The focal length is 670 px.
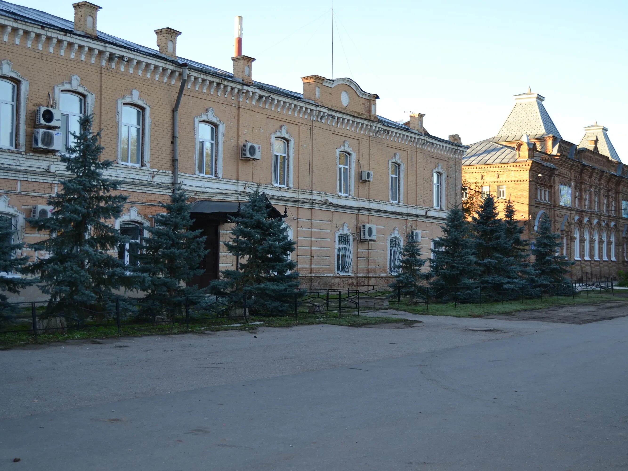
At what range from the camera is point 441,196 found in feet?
119

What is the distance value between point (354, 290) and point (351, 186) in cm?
490

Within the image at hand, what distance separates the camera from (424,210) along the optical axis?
3461 centimetres

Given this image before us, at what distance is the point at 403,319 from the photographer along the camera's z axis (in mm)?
19246

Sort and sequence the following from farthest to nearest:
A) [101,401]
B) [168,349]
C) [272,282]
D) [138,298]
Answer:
[272,282] → [138,298] → [168,349] → [101,401]

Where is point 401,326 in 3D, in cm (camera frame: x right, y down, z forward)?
(234, 244, 1800)

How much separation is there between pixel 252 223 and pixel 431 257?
17866 mm

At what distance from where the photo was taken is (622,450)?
6196 millimetres

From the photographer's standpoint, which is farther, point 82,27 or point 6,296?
point 82,27

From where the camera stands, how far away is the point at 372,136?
31.4 metres

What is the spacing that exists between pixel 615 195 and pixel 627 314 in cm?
4236

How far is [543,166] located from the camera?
47.9m

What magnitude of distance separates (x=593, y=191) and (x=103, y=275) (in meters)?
51.0

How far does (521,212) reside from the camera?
46.5 meters

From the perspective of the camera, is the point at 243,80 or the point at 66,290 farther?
the point at 243,80

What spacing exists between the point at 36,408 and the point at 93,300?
22.6 ft

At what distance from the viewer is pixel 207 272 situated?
2441cm

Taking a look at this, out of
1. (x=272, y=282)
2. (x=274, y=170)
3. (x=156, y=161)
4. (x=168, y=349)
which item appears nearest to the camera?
(x=168, y=349)

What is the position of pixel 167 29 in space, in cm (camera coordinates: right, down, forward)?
(-500, -702, 2288)

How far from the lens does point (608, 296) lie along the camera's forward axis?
33.6 metres

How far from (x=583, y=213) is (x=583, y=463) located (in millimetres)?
53125

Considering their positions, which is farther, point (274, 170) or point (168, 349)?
point (274, 170)

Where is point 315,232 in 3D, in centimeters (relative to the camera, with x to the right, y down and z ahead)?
(7, -14, 2819)
